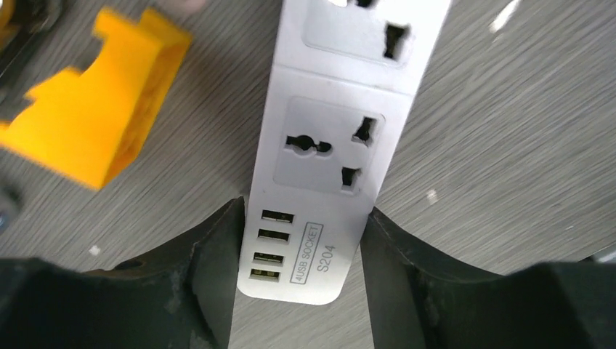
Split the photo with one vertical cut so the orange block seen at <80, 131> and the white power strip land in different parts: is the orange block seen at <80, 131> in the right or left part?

left

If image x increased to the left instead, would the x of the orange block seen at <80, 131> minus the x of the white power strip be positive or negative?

positive

